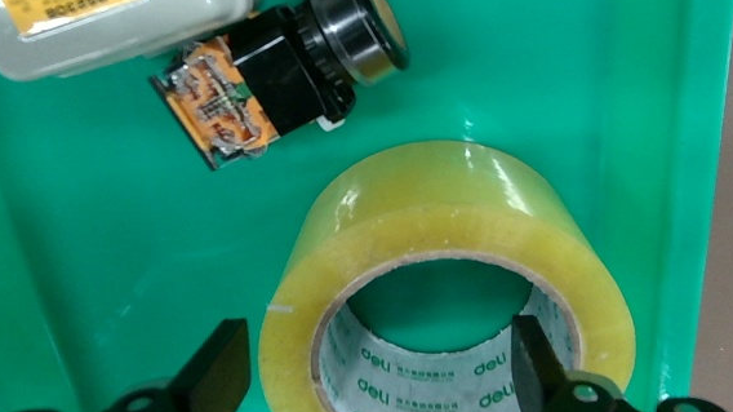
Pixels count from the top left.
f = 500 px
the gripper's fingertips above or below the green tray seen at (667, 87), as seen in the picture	Below.
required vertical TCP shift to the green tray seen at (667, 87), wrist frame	Up 8 centimetres.
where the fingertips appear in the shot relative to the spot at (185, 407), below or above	Above.
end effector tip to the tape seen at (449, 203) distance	6 centimetres.
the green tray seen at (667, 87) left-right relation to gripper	Right.
